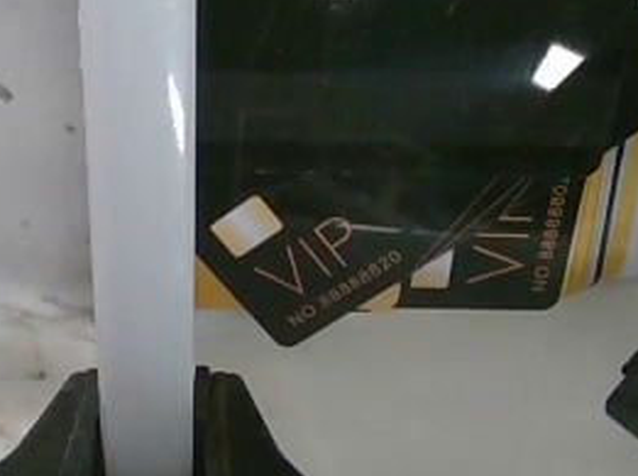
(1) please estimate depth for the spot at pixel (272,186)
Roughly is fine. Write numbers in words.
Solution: seventeen centimetres
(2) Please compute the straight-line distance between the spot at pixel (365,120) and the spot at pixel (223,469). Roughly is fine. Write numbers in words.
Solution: eight centimetres
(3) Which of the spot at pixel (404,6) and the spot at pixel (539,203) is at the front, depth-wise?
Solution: the spot at pixel (404,6)
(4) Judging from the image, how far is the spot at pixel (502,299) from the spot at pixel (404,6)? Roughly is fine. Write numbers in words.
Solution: seven centimetres
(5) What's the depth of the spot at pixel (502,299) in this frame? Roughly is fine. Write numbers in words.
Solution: twenty centimetres
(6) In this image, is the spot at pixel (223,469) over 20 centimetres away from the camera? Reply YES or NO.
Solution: NO
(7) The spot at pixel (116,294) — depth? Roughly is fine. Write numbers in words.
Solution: ten centimetres
